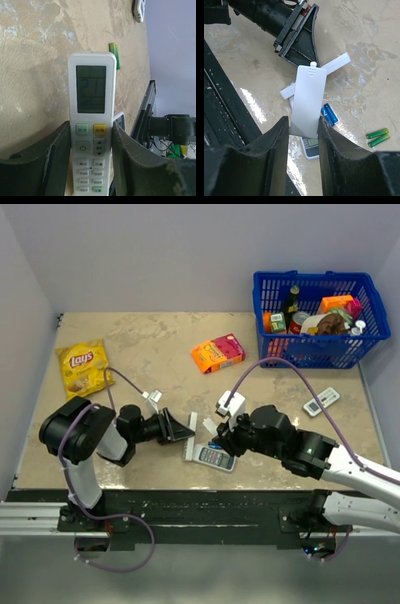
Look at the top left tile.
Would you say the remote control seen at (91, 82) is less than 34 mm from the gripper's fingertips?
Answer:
Nope
